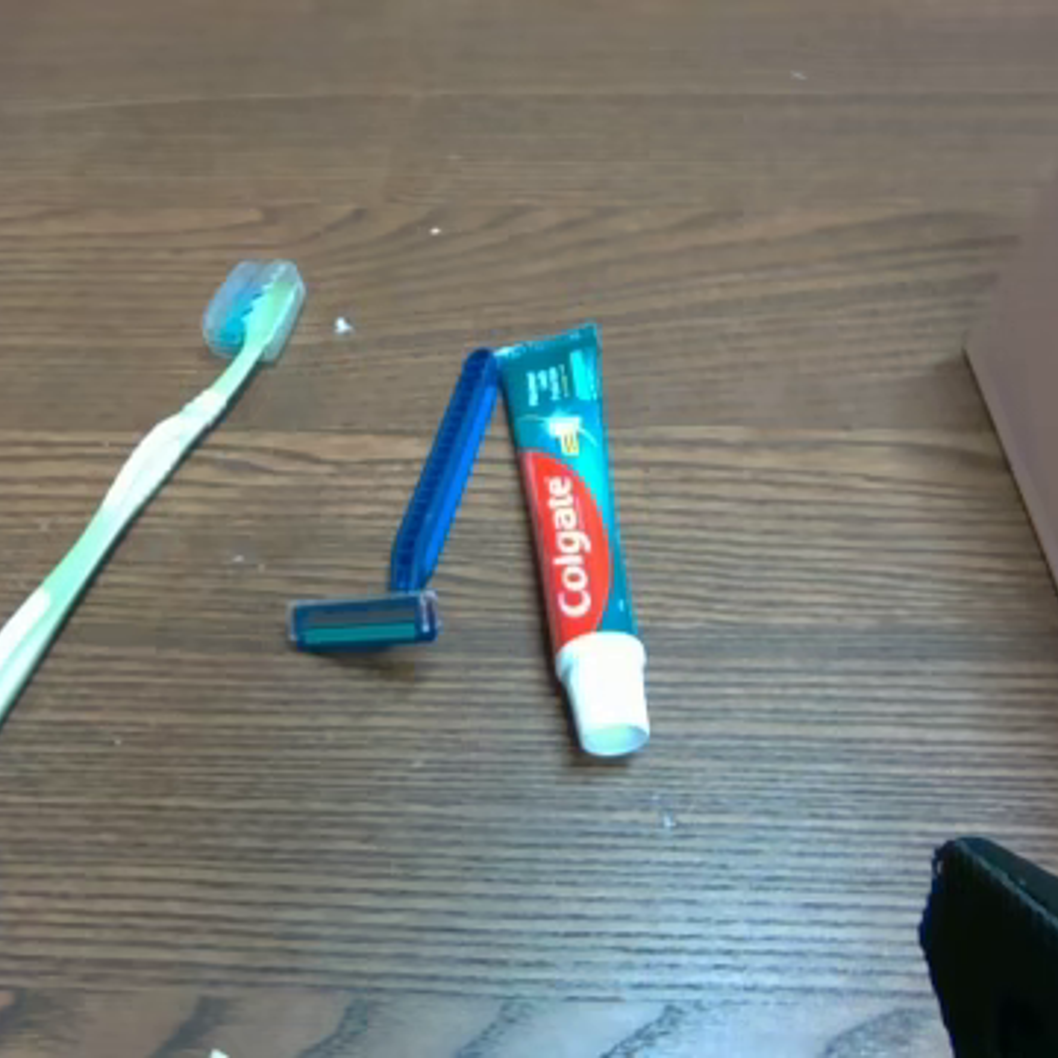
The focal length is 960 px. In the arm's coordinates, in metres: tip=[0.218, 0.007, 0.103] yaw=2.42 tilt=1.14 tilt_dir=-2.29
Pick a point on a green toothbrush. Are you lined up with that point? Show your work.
Green toothbrush: pixel (257, 307)
Where the gripper would land, going straight down: below the image
Gap right in the image ≈ -0.070 m
Gap up in the image ≈ 0.220 m
Image right, in the arm's axes = (cos(yaw), sin(yaw)) = (cos(2.42), sin(2.42)) = (-0.751, 0.661)
Image up, in the arm's axes = (-sin(yaw), cos(yaw)) = (-0.661, -0.751)
Move = gap right · image right + gap up · image up = -0.070 · (-0.751, 0.661) + 0.220 · (-0.661, -0.751) = (-0.093, -0.211) m
Goal = tip + move = (0.218, 0.007) + (-0.093, -0.211) = (0.125, -0.204) m
Distance to move = √((-0.093)² + (-0.211)²) = 0.231 m
Lined up (within 0.02 m)? 0.231 ≥ 0.02, so no
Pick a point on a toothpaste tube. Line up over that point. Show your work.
Toothpaste tube: pixel (551, 368)
Where the gripper would land, going straight down: below the image
Gap right in the image ≈ 0.025 m
Gap up in the image ≈ 0.191 m
Image right, in the arm's axes = (cos(yaw), sin(yaw)) = (cos(2.42), sin(2.42)) = (-0.751, 0.661)
Image up, in the arm's axes = (-sin(yaw), cos(yaw)) = (-0.661, -0.751)
Move = gap right · image right + gap up · image up = 0.025 · (-0.751, 0.661) + 0.191 · (-0.661, -0.751) = (-0.145, -0.127) m
Goal = tip + move = (0.218, 0.007) + (-0.145, -0.127) = (0.073, -0.120) m
Distance to move = √((-0.145)² + (-0.127)²) = 0.193 m
Already lined up (within 0.02 m)? 0.193 ≥ 0.02, so no
